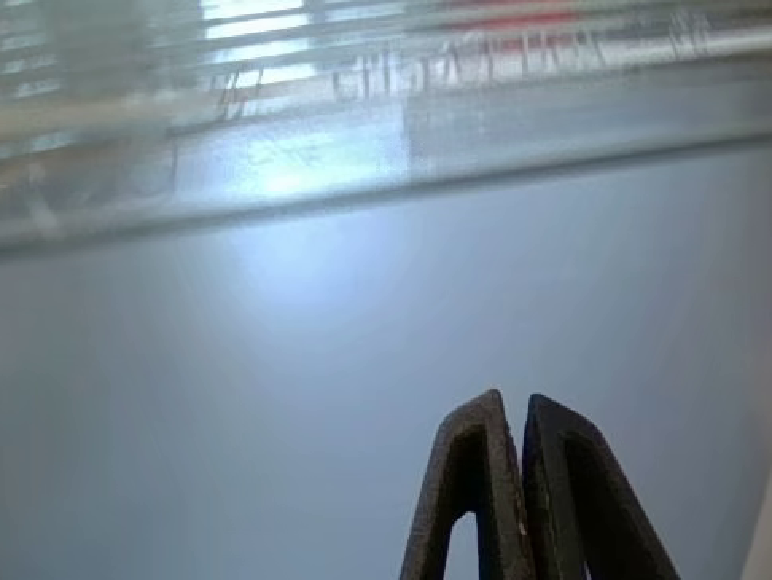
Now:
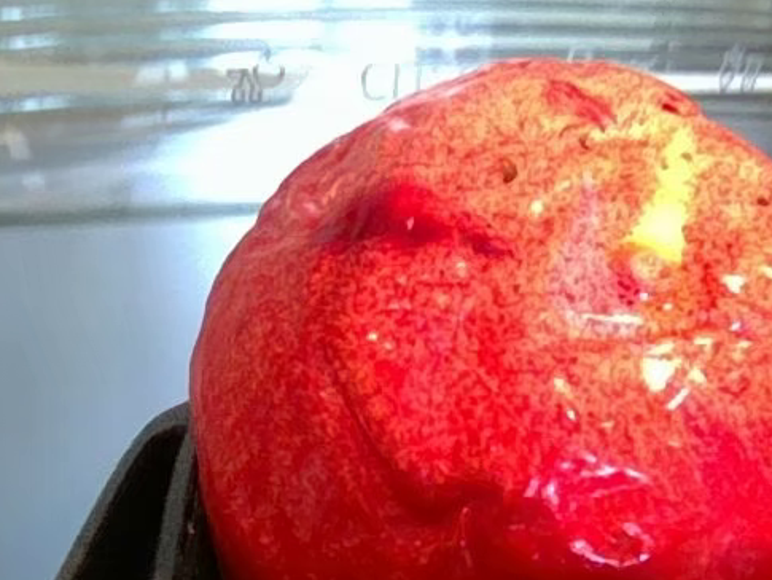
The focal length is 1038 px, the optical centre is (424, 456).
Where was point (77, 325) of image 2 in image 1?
[106, 357]
